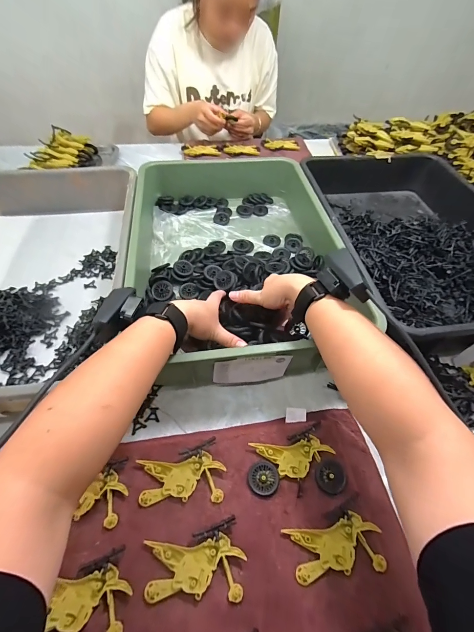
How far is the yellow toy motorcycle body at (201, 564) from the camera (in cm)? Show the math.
Opposite edges: (144, 588), (243, 588)
Real size: about 10.4 cm
Size in pixels = 243 - 144 = 99 px
Focal length: about 290 px
Distance from the camera = focal length * real size / size in pixels = 290 * 10.4 / 99 = 30.5 cm
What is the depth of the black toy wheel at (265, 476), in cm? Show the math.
Opposite edges: (263, 460), (263, 497)
Real size: about 4.6 cm
Size in pixels = 497 - 460 = 37 px
Distance from the camera = focal length * real size / size in pixels = 290 * 4.6 / 37 = 36.1 cm
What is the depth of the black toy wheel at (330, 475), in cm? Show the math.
Opposite edges: (330, 458), (330, 495)
Real size: about 4.6 cm
Size in pixels = 495 - 458 = 37 px
Distance from the camera = focal length * real size / size in pixels = 290 * 4.6 / 37 = 36.1 cm
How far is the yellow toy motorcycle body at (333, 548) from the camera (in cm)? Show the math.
Opposite edges: (295, 575), (385, 559)
Real size: about 10.2 cm
Size in pixels = sqrt((385 - 295)^2 + (575 - 559)^2) = 91 px
Distance from the camera = focal length * real size / size in pixels = 290 * 10.2 / 91 = 32.5 cm
